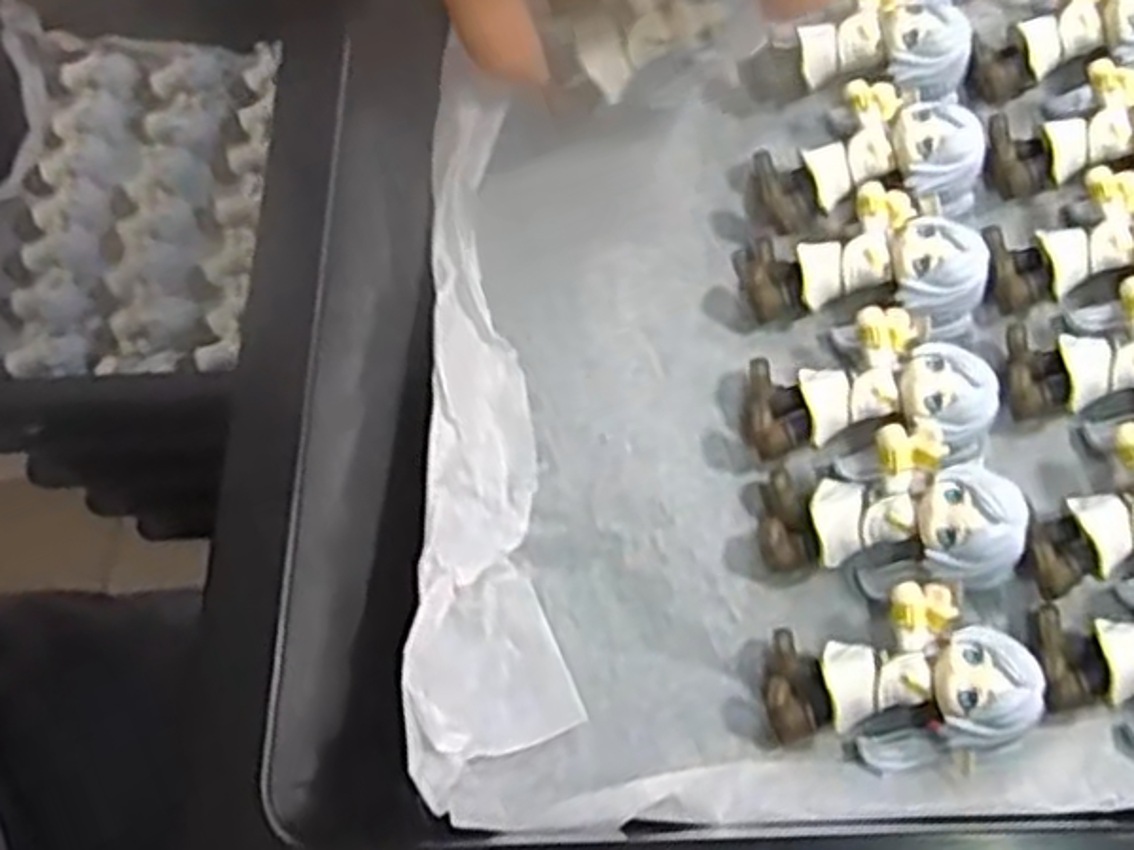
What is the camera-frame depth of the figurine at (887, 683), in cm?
28.2
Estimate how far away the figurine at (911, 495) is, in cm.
29.3
